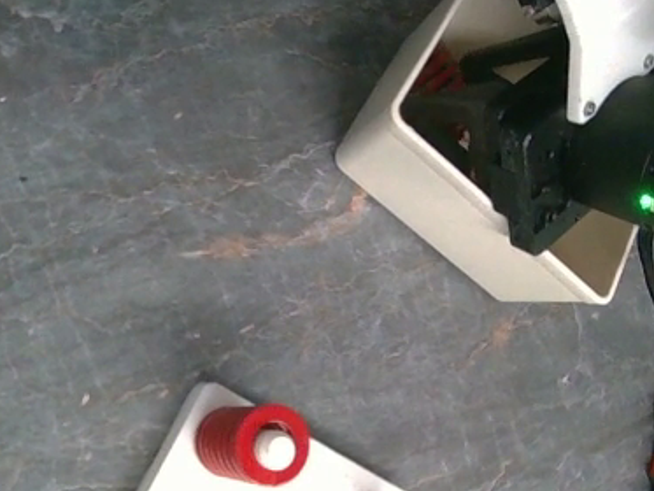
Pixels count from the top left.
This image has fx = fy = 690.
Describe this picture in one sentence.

A black and white robot gripper reaches into a cream-coloured bin on a grey, marble-patterned surface, with red ring-shaped coils on a white peg and base near the bottom.

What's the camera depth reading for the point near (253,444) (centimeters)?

24.6 cm.

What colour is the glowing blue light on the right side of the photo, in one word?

Green.

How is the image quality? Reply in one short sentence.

The picture is a little soft and grainy, but the main objects are clear enough to make out.

